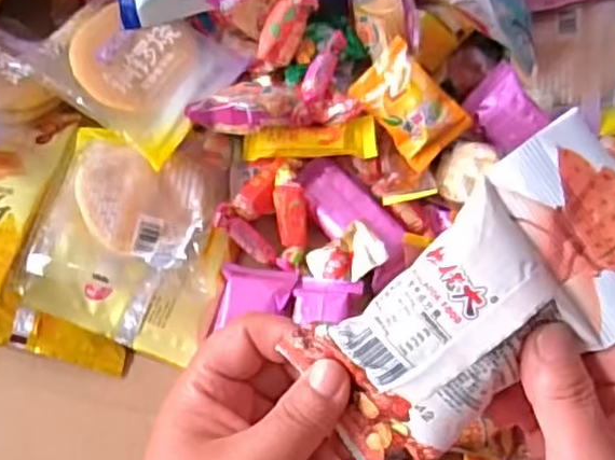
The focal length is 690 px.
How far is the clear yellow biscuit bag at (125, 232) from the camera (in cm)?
41.3
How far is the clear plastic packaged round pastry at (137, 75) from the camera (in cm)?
43.0
